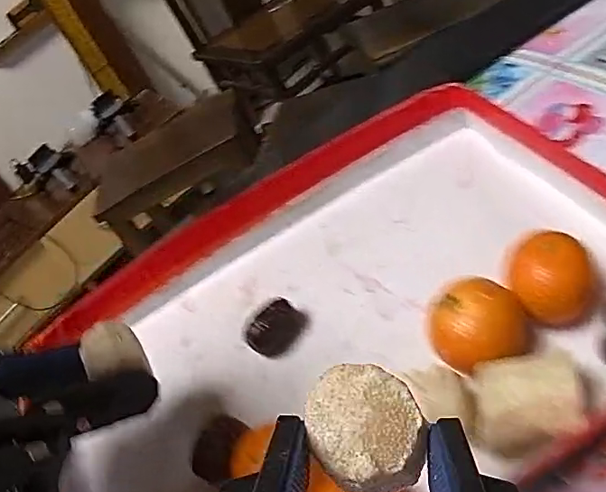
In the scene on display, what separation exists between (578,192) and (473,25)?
0.780 ft

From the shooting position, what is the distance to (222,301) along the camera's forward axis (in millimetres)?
297

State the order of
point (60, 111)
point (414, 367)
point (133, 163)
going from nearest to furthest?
point (414, 367) < point (133, 163) < point (60, 111)

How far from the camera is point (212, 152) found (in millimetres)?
1119

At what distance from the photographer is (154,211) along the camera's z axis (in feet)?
4.627

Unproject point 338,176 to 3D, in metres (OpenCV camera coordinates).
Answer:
(0.020, -0.040, 0.315)

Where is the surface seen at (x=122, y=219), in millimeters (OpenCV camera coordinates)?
(-393, -61, 1166)

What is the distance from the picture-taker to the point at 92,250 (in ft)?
5.400

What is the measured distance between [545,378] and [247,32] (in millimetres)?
1518

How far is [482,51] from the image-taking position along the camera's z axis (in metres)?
0.379

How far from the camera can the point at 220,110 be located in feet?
4.000

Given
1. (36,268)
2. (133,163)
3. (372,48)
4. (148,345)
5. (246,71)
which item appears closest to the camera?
(148,345)

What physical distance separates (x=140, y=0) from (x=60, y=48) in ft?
1.082

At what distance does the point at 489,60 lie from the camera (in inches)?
14.51

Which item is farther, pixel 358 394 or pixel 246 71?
pixel 246 71

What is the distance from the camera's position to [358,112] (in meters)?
0.381

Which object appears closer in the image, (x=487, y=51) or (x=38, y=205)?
(x=487, y=51)

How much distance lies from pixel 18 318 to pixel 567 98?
170.8cm

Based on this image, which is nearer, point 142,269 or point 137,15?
point 142,269

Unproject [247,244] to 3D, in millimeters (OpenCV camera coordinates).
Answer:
(-32, -1, 316)

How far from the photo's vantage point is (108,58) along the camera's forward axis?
1.807 meters

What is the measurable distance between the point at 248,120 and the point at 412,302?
1069 mm

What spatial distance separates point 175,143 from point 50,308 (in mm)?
795
